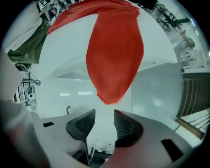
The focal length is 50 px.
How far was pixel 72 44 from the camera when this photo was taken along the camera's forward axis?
0.09m

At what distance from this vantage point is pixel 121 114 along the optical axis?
0.08 meters
